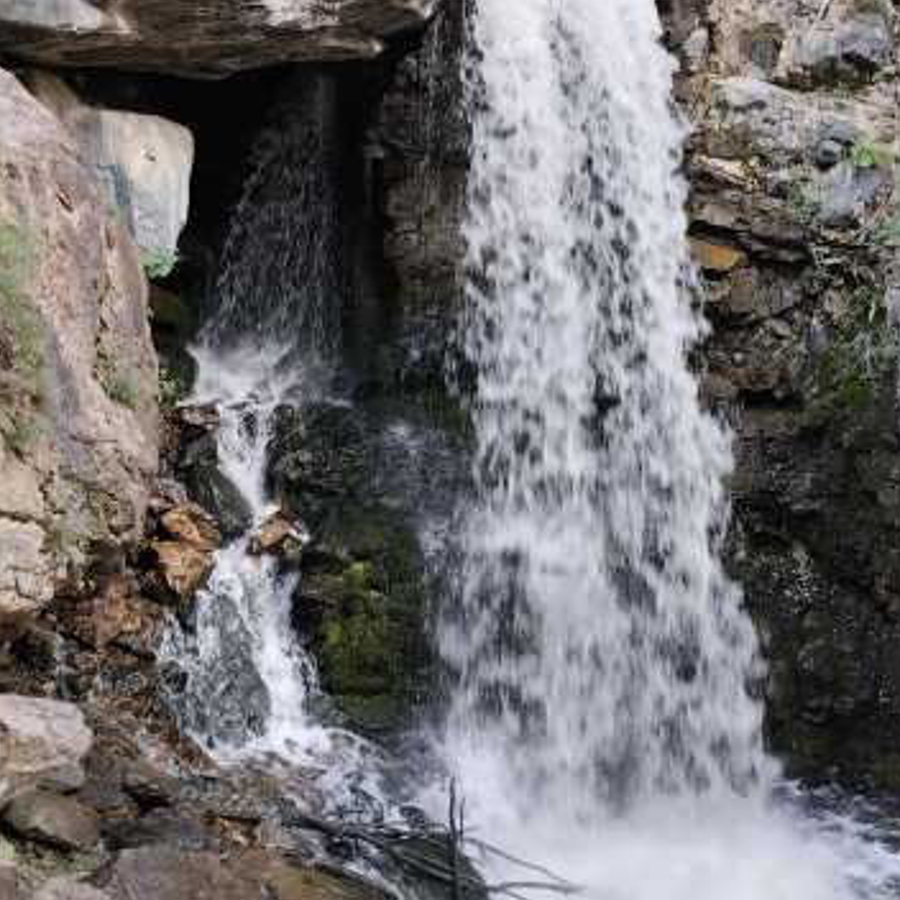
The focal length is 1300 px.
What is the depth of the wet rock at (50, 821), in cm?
403.1
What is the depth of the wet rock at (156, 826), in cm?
436.3
